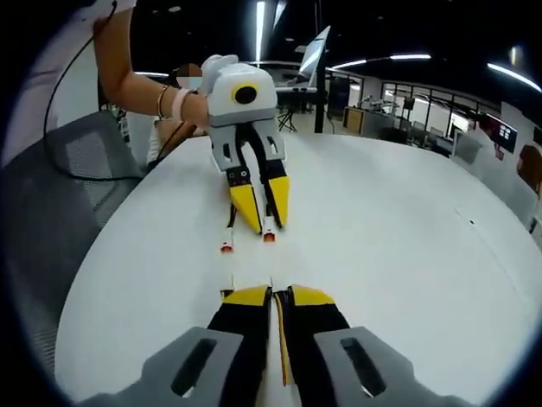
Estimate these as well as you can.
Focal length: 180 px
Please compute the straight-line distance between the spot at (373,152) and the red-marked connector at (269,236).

Roughly 0.425 m

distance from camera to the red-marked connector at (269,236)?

Roughly 0.171 m

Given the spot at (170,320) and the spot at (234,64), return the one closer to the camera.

The spot at (170,320)

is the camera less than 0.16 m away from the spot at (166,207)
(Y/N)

N

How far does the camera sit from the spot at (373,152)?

Roughly 0.437 m

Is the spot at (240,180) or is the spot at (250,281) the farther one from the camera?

The spot at (240,180)

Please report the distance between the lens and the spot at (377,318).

Roughly 0.096 m

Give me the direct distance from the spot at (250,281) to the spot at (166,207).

Roughly 0.154 m

